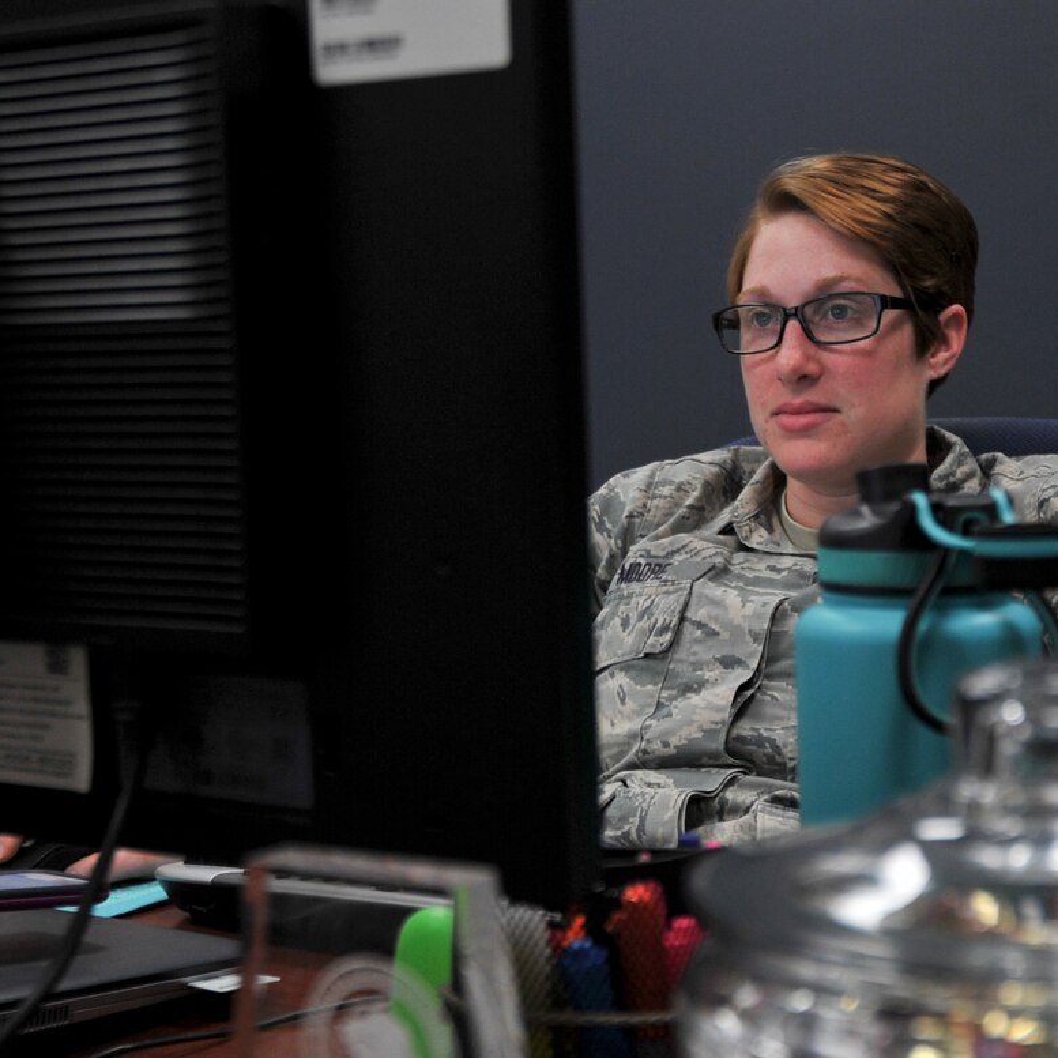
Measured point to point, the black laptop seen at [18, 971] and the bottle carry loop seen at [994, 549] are 0.67 m apart.
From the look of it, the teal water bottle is 1.36 m from the camera.
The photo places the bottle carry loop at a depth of 1.35 m.
